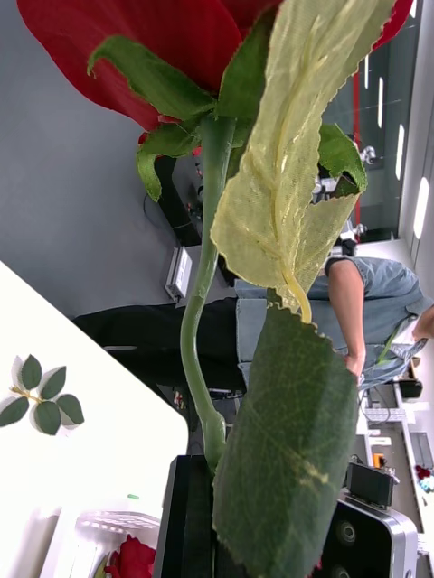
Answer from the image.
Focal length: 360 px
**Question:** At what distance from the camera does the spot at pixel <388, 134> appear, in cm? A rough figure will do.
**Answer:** 510

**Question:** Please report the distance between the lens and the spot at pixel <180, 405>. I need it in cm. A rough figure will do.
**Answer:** 219

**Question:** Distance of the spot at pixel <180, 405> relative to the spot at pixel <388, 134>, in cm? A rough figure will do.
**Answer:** 498

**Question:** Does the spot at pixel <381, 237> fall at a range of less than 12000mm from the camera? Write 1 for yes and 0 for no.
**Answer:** 1

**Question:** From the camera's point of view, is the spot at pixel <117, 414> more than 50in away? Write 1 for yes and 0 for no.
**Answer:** 0

